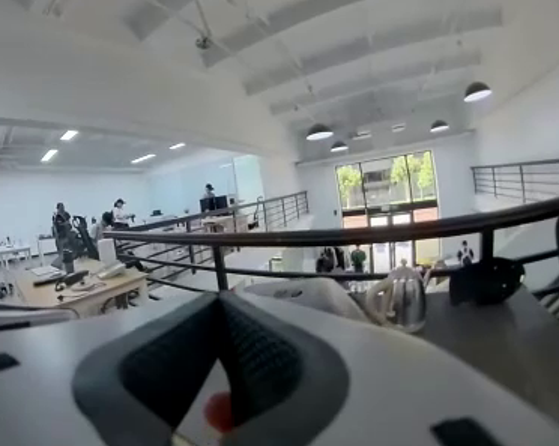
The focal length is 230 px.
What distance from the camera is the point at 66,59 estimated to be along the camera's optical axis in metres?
1.253

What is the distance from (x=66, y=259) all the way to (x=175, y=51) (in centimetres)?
323.8

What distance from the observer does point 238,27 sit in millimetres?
2611

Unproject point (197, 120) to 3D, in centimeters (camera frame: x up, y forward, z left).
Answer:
(163.2, 320.8, 127.8)

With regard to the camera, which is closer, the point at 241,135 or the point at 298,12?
the point at 298,12

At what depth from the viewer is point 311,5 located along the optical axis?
7.904 ft

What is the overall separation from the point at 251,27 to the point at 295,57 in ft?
4.476

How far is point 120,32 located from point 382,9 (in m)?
3.980

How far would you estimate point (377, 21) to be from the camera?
296.7 cm

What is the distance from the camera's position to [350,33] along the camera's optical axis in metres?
3.269

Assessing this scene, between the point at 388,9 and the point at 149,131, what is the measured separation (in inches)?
165.72

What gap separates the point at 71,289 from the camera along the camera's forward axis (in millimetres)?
1078

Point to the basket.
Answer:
(320, 293)

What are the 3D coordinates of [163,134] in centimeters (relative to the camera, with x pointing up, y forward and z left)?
(116.2, 257.7, 153.0)

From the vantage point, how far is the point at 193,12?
1936 millimetres

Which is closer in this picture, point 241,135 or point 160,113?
point 160,113

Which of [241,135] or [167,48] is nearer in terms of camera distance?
[167,48]

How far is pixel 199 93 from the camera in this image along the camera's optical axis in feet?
10.646
